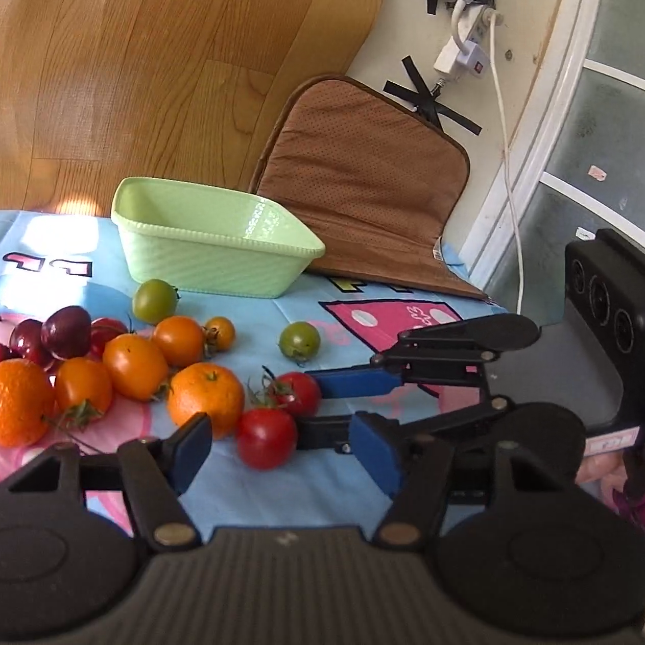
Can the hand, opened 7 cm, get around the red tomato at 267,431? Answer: Yes
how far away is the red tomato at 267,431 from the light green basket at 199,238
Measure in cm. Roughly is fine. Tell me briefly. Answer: Straight-line distance, the light green basket at 199,238 to the red tomato at 267,431: 15 cm.
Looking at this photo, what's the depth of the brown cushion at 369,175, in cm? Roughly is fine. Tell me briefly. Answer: The estimated depth of the brown cushion at 369,175 from the camera is 51 cm.
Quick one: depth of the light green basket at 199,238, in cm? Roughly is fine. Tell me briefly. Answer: The light green basket at 199,238 appears at a camera distance of 25 cm.
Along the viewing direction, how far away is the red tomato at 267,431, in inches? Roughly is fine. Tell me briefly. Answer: The red tomato at 267,431 is at a depth of 6 in.
